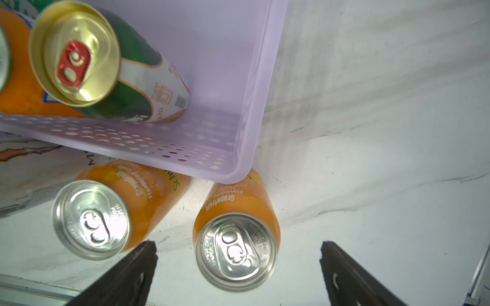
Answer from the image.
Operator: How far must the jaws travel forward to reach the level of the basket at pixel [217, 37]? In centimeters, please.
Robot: 16.8
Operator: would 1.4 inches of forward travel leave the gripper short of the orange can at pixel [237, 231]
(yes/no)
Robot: No.
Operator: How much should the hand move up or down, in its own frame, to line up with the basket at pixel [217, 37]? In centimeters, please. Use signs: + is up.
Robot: 11.0
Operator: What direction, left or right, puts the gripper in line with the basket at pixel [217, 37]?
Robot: left
